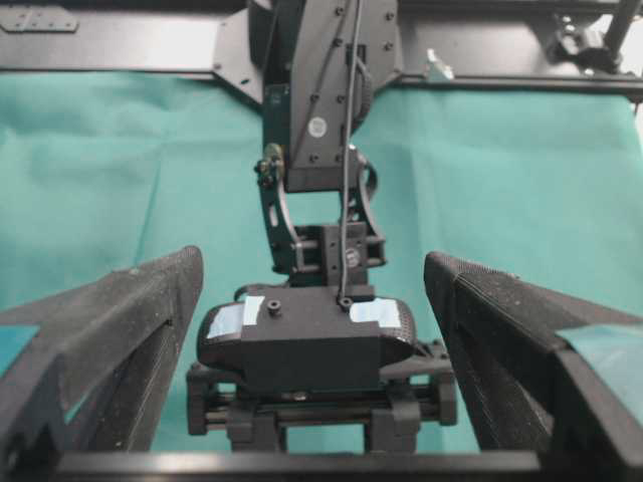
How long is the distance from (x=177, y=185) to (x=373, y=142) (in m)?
0.194

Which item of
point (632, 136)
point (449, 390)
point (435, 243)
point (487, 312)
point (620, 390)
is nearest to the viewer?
point (620, 390)

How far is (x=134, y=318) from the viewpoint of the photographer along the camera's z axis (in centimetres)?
11.8

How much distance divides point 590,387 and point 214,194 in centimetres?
51.3

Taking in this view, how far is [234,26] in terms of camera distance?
0.706 meters

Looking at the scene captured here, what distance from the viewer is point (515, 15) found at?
776 mm

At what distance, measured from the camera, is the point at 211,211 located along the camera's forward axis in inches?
22.42

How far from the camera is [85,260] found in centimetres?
53.3

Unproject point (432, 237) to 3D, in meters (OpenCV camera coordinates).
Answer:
(0.107, 0.000, 0.557)

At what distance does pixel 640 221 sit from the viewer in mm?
577

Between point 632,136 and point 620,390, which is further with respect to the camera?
point 632,136

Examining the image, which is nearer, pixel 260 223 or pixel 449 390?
pixel 449 390

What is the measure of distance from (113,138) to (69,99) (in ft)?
0.232

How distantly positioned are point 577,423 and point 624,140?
63.0cm

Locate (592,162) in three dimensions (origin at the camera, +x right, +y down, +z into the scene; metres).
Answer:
(0.275, -0.073, 0.621)

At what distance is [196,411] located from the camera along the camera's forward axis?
297mm

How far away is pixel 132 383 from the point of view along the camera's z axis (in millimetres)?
134

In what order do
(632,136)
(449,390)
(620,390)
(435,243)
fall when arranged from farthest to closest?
(632,136)
(435,243)
(449,390)
(620,390)

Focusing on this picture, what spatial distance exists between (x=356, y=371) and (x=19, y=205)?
43.3 cm

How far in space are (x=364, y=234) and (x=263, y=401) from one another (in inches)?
3.44

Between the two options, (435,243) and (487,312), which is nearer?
(487,312)

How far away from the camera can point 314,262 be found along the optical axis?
0.289 metres

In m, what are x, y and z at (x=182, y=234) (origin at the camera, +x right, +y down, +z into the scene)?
(-0.110, -0.003, 0.553)
